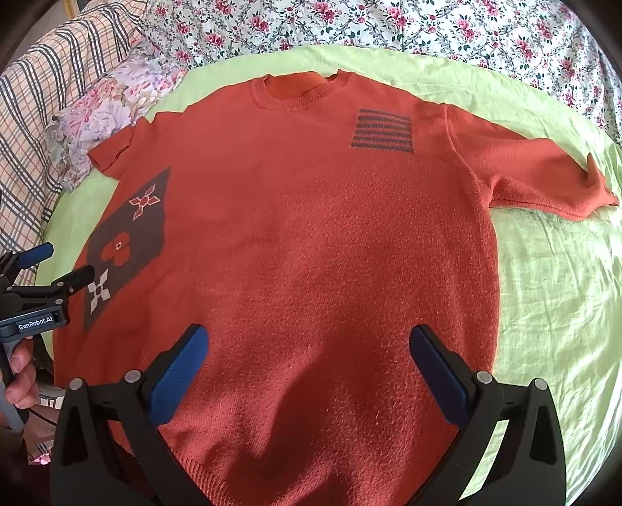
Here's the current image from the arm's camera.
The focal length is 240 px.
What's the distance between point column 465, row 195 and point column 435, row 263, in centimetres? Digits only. 7
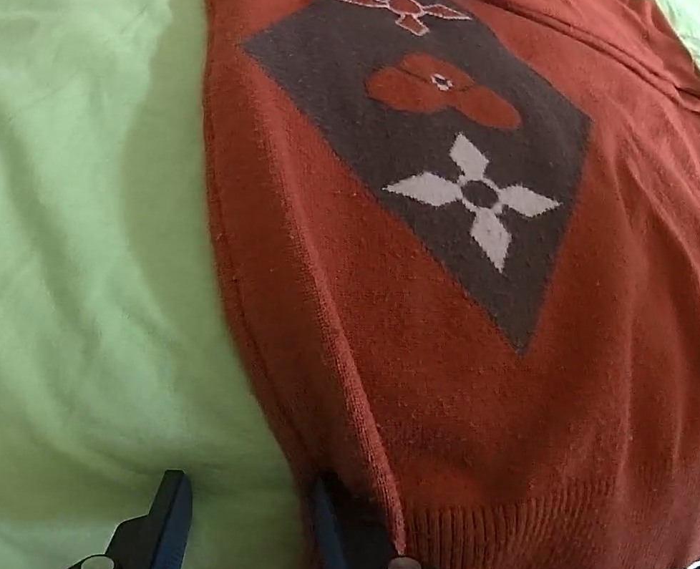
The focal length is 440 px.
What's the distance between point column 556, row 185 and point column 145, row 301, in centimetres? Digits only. 16
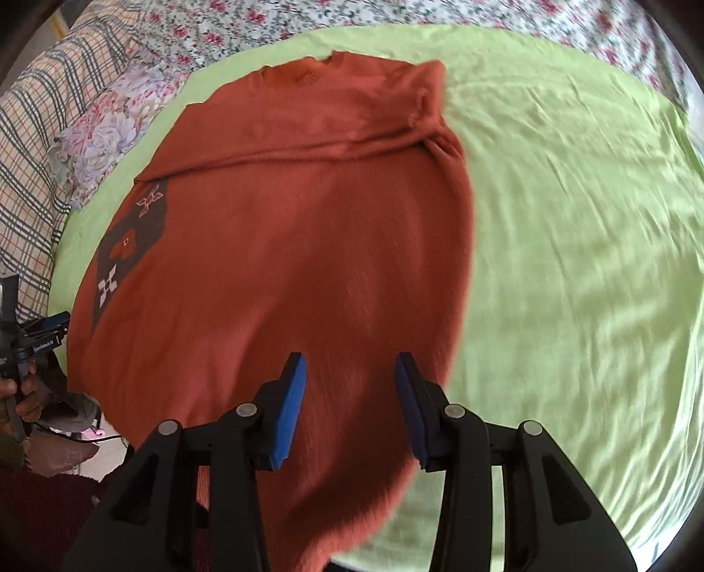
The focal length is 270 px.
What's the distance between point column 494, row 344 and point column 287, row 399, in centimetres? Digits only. 10
